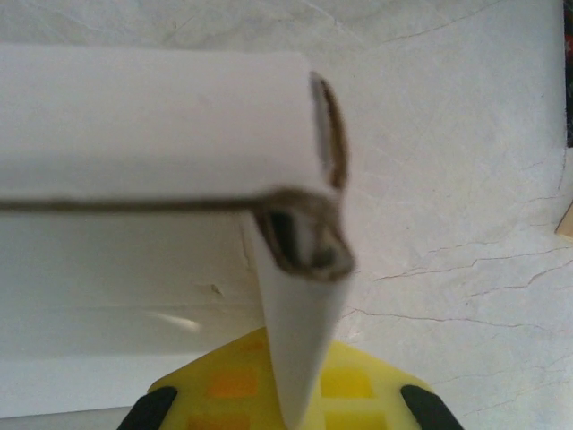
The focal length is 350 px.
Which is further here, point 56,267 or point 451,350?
point 451,350

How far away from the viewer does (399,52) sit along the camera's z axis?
13.7cm

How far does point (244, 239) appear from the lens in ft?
0.403

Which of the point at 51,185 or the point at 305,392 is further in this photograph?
the point at 51,185

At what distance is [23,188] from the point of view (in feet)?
0.319

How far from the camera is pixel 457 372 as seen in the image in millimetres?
171

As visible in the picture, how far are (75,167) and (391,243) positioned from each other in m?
0.121

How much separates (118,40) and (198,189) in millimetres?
60

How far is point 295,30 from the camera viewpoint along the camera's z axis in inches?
5.04

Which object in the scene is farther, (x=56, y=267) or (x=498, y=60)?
(x=498, y=60)

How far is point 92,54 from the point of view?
114 millimetres

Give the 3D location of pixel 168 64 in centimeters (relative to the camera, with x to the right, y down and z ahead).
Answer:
(-3.8, -5.1, 11.7)

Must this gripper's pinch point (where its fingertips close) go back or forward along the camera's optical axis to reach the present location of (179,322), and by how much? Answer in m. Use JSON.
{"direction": "forward", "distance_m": 0.041}

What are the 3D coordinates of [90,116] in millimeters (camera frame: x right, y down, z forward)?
(-56, -29, 102)

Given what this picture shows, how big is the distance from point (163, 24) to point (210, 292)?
0.095 m

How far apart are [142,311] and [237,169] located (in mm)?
68

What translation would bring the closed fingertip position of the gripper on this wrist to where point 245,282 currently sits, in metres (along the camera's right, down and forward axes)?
(-0.015, -0.011, 0.036)

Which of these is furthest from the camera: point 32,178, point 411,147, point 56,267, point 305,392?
point 411,147

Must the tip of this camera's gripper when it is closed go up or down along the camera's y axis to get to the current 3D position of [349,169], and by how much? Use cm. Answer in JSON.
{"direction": "up", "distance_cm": 5.4}

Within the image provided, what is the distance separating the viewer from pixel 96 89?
10.7cm

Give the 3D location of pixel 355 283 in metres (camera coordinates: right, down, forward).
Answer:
(0.031, 0.029, 0.150)

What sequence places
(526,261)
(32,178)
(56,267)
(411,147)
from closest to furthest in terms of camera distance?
(32,178) → (56,267) → (411,147) → (526,261)

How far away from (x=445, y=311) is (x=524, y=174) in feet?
0.236

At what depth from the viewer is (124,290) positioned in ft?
0.420

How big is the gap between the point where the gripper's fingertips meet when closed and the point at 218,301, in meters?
0.046

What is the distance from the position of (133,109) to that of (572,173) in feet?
0.624

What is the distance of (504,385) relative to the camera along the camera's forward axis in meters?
0.179
